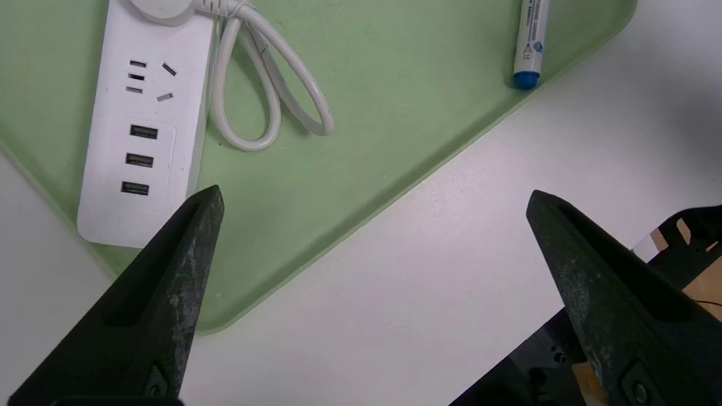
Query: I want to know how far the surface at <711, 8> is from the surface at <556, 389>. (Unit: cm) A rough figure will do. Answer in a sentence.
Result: A straight line from the surface at <711, 8> to the surface at <556, 389> would be 36 cm long.
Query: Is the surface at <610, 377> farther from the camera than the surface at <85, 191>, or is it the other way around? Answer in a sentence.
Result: Out of the surface at <610, 377> and the surface at <85, 191>, the one further from the camera is the surface at <85, 191>.
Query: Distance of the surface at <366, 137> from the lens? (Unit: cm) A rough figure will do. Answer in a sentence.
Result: The distance from the camera to the surface at <366, 137> is 25 cm.
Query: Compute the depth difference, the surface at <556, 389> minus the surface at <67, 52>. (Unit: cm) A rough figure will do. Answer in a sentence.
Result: The camera's distance to the surface at <556, 389> is greater than its distance to the surface at <67, 52> by 22 cm.
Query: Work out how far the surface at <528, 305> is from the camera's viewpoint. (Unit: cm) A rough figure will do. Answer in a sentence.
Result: The surface at <528, 305> appears at a camera distance of 29 cm.
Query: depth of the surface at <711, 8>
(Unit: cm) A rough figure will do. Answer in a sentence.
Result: The distance between the camera and the surface at <711, 8> comes out to 32 cm.
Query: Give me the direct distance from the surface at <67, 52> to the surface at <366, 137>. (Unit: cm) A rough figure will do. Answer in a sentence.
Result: distance from the surface at <67, 52> to the surface at <366, 137> is roughly 17 cm
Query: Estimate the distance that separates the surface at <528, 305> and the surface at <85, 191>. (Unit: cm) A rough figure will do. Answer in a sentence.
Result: distance from the surface at <528, 305> to the surface at <85, 191> is roughly 28 cm
